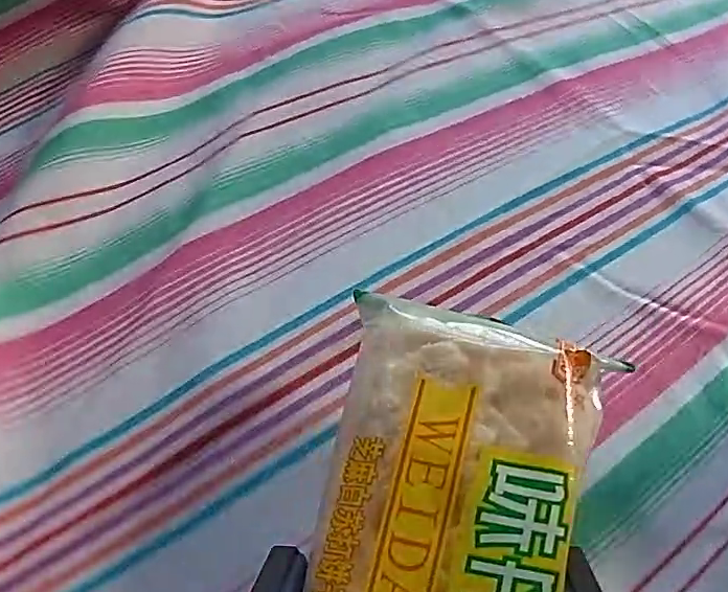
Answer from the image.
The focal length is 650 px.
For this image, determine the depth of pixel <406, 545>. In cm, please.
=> 9.7 centimetres
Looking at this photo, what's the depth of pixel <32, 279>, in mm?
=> 172 millimetres
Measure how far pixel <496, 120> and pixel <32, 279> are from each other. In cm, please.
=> 15.8 centimetres
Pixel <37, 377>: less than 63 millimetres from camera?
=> nope
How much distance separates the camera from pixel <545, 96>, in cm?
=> 22.6 centimetres
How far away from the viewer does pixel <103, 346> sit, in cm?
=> 16.4 centimetres
